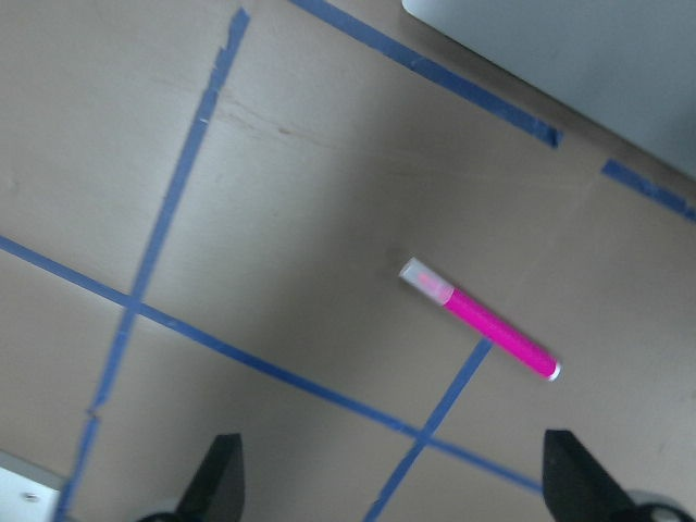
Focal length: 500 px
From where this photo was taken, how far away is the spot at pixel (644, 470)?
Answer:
0.391 m
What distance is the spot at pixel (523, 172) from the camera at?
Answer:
0.322 m
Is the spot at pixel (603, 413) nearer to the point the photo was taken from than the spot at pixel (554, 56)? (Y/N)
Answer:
N
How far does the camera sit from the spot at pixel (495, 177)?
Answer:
0.325 m
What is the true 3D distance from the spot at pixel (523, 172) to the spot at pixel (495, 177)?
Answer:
0.018 m
